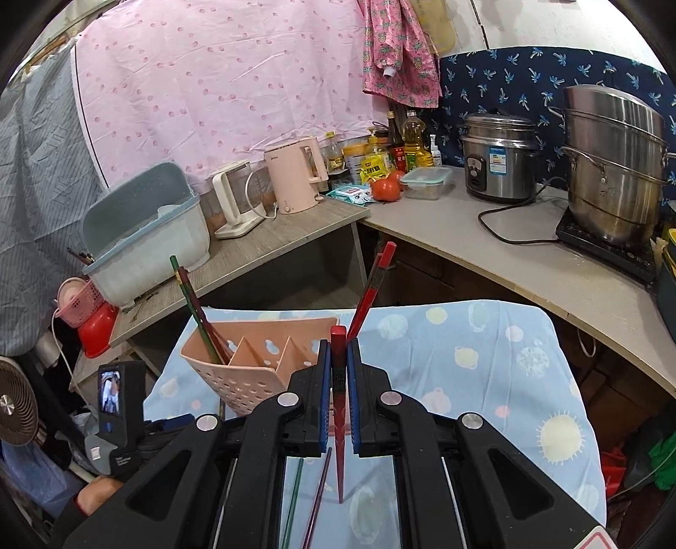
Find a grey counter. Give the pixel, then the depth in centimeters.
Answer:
[296,237], 67.2 centimeters

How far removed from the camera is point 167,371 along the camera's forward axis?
1.402 feet

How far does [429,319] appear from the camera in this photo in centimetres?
38.7

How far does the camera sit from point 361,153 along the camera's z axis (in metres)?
0.892

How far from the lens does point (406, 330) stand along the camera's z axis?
0.382 metres

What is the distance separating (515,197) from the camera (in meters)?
0.609

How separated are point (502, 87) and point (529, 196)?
1.432 ft

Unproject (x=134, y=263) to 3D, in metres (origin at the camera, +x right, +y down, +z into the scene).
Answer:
(-0.545, -0.055, 0.535)

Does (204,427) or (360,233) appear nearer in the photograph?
(204,427)

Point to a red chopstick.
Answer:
[338, 427]

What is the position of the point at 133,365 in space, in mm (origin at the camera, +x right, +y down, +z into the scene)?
(-202, 79, 188)

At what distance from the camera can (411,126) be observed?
2.661 ft

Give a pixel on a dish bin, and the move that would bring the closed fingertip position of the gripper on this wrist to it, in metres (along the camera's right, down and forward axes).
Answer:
[148,237], offset (-0.489, -0.157, 0.401)

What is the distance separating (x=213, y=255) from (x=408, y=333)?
0.603 meters

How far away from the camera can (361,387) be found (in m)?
0.087

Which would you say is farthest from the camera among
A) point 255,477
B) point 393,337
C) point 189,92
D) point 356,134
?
point 356,134

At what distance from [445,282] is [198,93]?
1.027 metres

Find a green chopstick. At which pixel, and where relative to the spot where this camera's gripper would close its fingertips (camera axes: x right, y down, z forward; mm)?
[294,498], offset (-54, 211, 95)

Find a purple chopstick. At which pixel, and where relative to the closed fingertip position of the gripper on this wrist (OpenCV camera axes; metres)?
(319,494), offset (-0.025, 0.202, 0.097)

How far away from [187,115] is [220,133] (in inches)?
5.70

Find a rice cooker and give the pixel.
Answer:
[499, 161]

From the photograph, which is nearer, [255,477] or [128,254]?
[255,477]

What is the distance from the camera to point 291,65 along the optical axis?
28.87 inches
